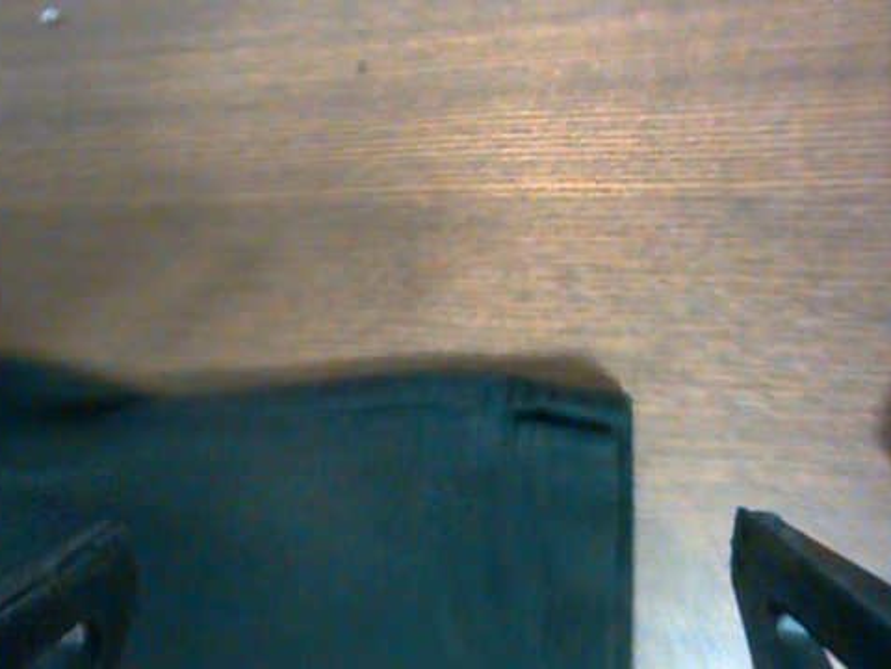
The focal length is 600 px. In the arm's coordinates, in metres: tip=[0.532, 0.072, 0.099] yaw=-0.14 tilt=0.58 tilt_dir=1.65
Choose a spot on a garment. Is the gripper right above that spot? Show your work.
Garment: pixel (377, 519)
Where the gripper would land: (459, 480)
Error right in the picture ~ -0.028 m
Error up in the picture ~ -0.013 m
Picture right, in the arm's axes = (cos(yaw), sin(yaw)) = (cos(-0.14), sin(-0.14)) = (0.990, -0.140)
Picture up, in the arm's axes = (-sin(yaw), cos(yaw)) = (0.140, 0.990)
Move = error right * picture right + error up * picture up = -0.028 * (0.990, -0.140) + (-0.013) * (0.140, 0.990) = (-0.030, -0.009) m
Goal = tip + move = (0.532, 0.072) + (-0.030, -0.009) = (0.502, 0.063) m
Distance to move = sqrt((-0.030)**2 + (-0.009)**2) = 0.031 m
Lined up (within 0.02 m)? 0.031 >= 0.02, so no
